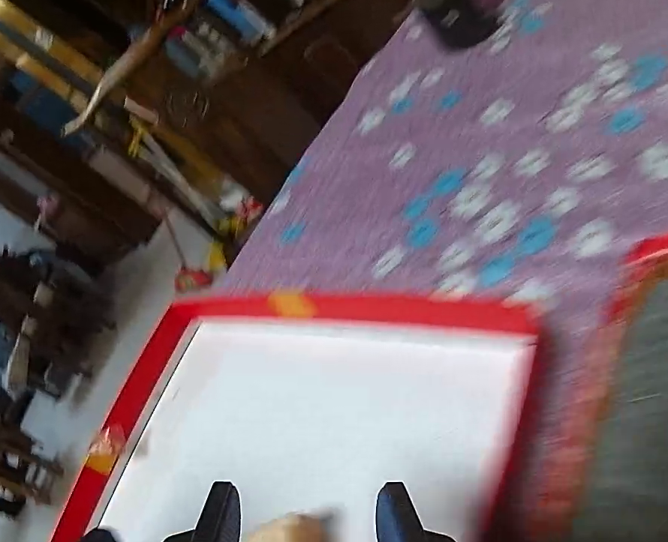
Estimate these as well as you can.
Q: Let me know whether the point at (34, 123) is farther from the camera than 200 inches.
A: No.
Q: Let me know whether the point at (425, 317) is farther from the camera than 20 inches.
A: No.
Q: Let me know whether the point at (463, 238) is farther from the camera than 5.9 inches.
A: Yes.
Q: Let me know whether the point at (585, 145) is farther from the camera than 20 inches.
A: No.
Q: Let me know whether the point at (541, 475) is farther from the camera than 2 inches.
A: Yes.
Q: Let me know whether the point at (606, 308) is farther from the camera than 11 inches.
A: No.
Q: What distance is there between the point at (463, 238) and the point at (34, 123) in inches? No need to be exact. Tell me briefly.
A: approx 154 inches
